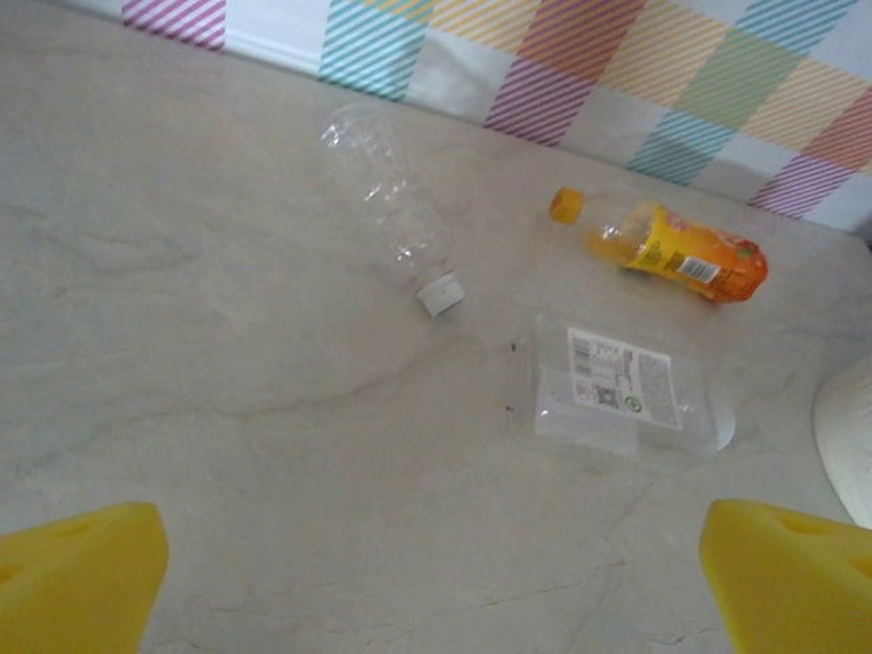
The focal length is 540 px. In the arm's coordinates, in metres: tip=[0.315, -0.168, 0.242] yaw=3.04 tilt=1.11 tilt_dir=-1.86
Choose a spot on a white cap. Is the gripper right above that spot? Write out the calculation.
White cap: pixel (443, 292)
Where the gripper would land: (275, 648)
Gap right in the picture ~ 0.079 m
Gap up in the picture ~ 0.220 m
Picture right, in the arm's axes = (cos(yaw), sin(yaw)) = (cos(3.04), sin(3.04)) = (-0.995, 0.101)
Picture up, in the arm's axes = (-sin(yaw), cos(yaw)) = (-0.101, -0.995)
Move = gap right * picture right + gap up * picture up = 0.079 * (-0.995, 0.101) + 0.220 * (-0.101, -0.995) = (-0.101, -0.211) m
New position = tip + move = (0.315, -0.168) + (-0.101, -0.211) = (0.214, -0.379) m
Distance to move = sqrt((-0.101)**2 + (-0.211)**2) = 0.234 m
Lined up (within 0.02 m)? 0.234 >= 0.02, so no
